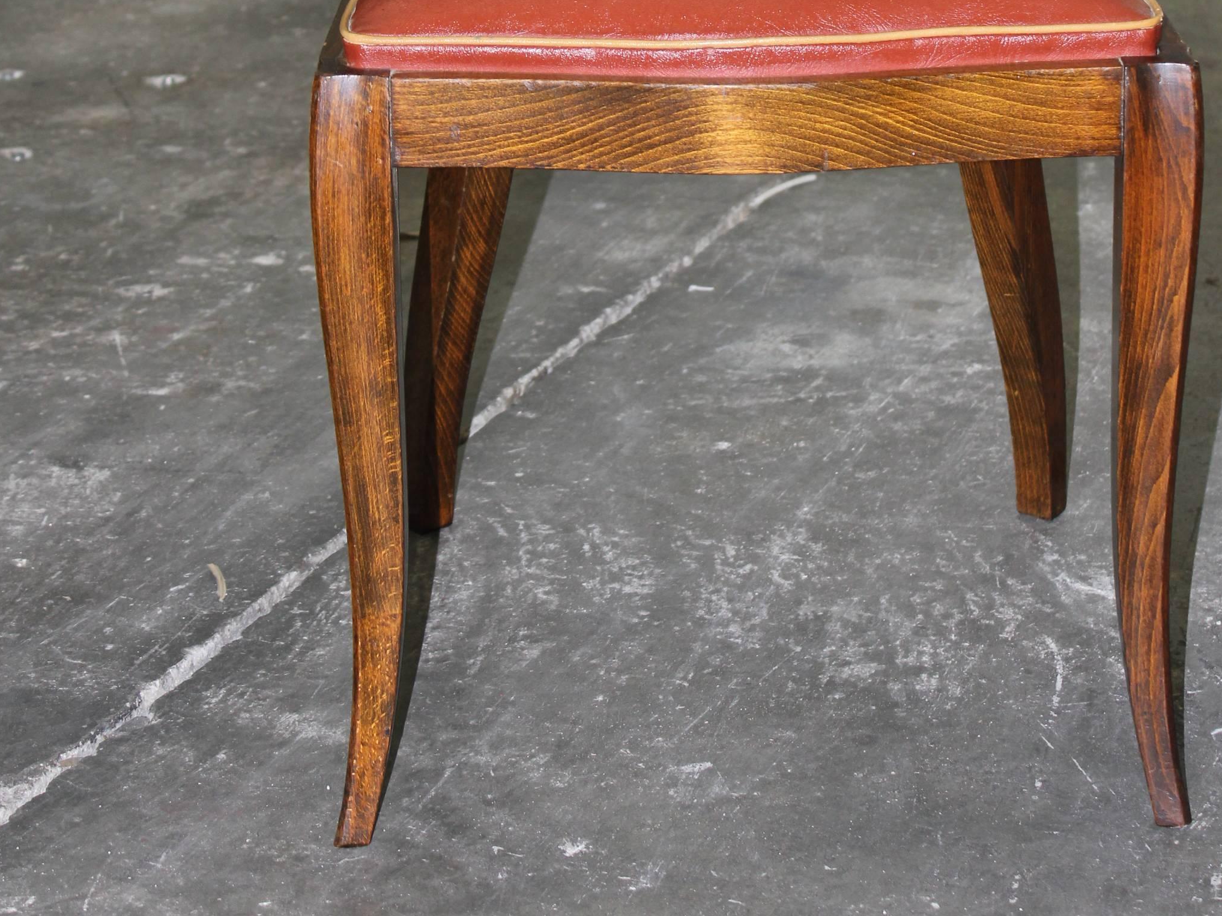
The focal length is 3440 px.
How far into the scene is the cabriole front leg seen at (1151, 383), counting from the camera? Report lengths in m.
1.831 meters
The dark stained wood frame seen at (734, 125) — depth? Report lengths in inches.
70.5 inches
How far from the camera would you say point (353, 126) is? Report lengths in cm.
179.8 centimeters
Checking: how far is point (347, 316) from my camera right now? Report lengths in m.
1.826 meters
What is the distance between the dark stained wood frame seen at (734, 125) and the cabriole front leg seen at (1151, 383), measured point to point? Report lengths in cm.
26.5 centimeters
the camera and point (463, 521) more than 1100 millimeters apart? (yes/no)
yes
